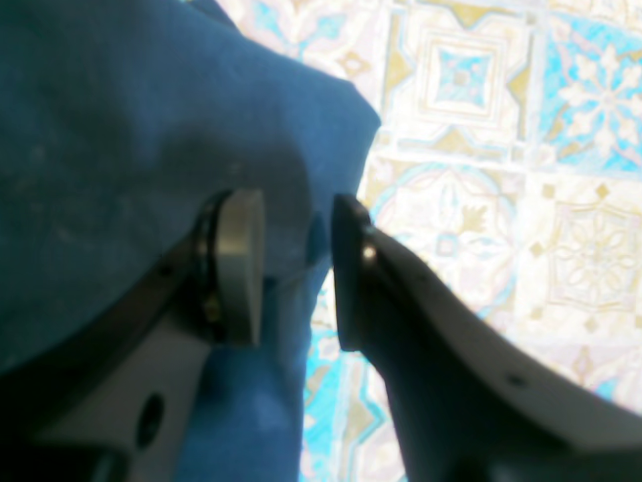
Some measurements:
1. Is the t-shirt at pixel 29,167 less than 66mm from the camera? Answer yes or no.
no
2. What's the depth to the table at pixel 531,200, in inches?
Approximately 8.2in.
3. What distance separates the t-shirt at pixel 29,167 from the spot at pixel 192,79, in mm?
I'd say 71mm.
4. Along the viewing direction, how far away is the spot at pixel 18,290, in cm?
12.8cm.
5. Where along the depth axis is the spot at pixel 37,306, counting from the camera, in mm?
Its depth is about 130mm.
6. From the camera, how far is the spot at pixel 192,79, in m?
Roughly 0.143m from the viewpoint.
